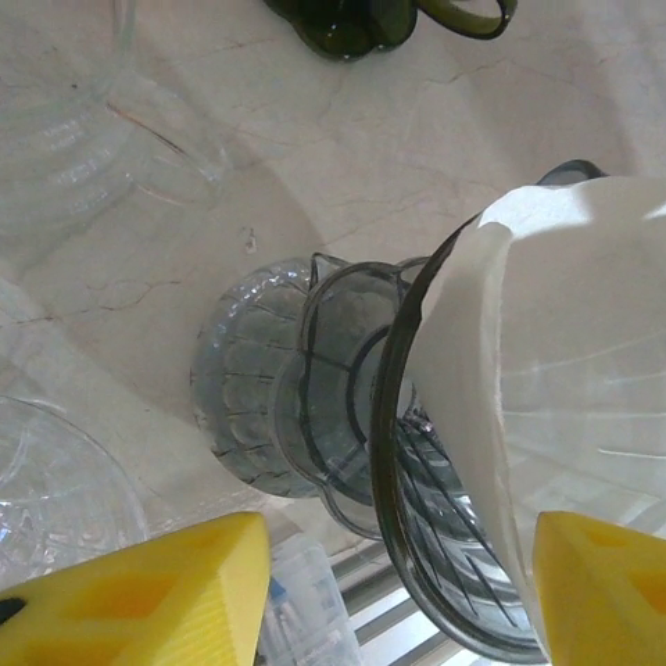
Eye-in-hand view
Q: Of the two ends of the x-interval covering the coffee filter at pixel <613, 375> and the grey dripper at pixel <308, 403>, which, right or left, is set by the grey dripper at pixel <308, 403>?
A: left
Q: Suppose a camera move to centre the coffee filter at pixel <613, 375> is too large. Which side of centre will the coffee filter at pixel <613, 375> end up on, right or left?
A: left
